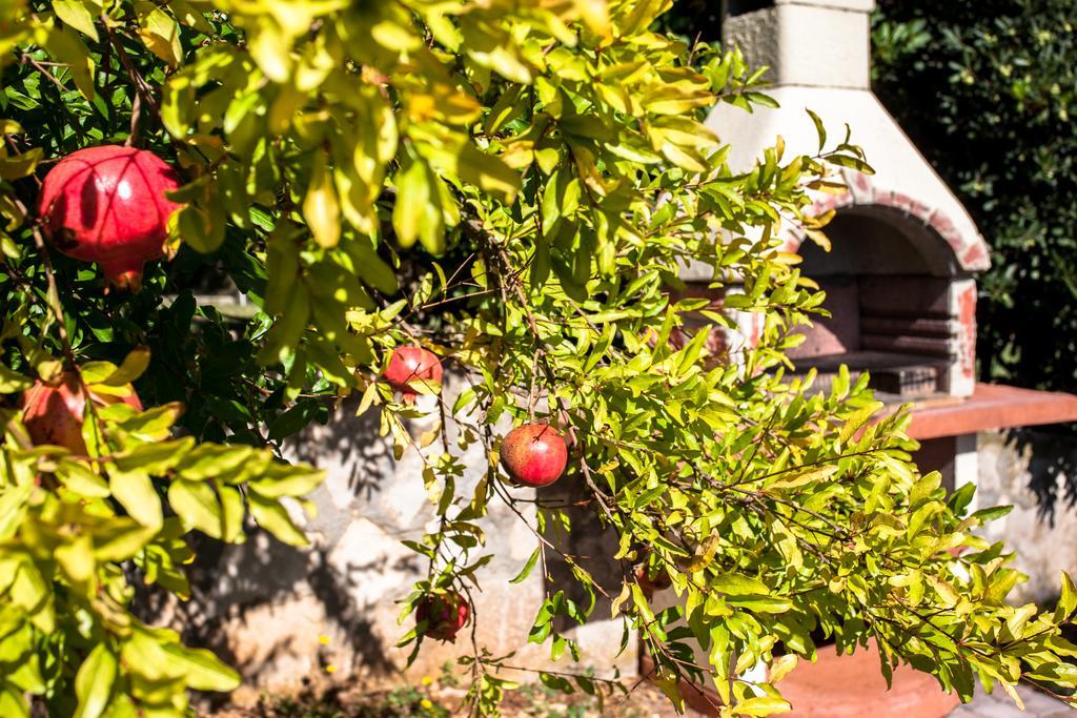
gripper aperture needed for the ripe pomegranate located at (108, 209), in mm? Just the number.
88
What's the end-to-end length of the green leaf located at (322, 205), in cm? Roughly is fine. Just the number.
5
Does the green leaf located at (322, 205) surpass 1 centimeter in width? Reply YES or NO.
YES
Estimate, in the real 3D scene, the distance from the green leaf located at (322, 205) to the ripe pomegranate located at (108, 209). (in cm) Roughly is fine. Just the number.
17
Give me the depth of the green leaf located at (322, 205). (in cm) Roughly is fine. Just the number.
77
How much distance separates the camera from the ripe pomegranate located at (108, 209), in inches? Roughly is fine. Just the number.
34
